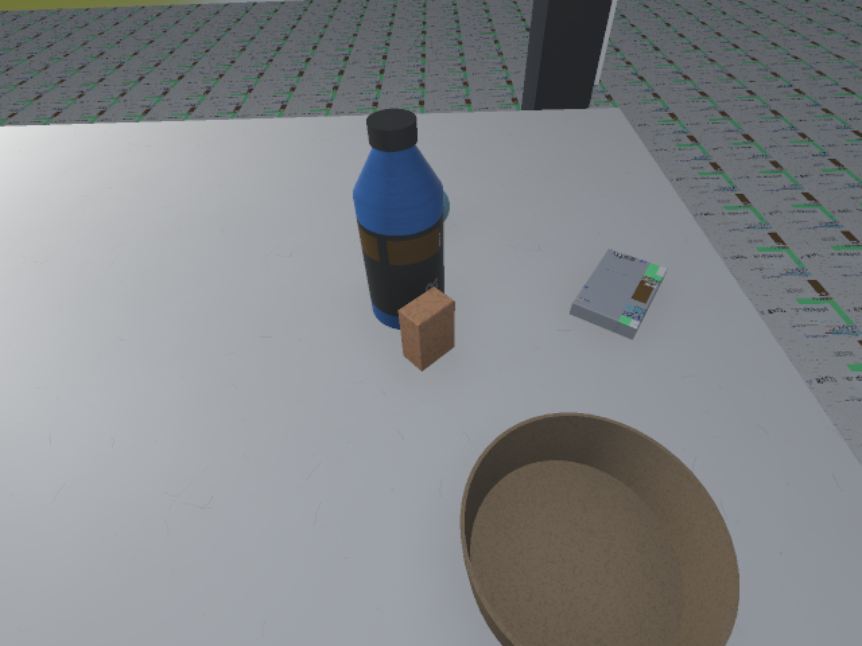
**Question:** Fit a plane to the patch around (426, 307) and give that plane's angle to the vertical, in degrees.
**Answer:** 90

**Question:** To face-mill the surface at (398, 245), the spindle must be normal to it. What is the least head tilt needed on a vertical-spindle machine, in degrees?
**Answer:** 90

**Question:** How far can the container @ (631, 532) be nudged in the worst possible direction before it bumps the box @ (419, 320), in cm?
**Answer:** 9.1

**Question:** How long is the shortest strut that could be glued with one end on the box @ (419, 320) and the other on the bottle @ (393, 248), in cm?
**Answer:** 1.0

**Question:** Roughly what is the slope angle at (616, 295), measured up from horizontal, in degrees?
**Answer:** 0

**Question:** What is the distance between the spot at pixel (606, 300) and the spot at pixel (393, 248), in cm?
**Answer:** 17.5

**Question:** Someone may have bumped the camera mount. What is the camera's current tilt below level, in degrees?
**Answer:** 47

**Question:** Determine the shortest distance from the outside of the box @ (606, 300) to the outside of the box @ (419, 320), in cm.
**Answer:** 9.9

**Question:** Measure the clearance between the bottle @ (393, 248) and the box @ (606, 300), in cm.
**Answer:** 10.1

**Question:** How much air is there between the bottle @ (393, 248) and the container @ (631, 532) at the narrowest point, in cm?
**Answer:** 13.0

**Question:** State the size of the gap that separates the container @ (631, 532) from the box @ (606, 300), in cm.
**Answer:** 11.5

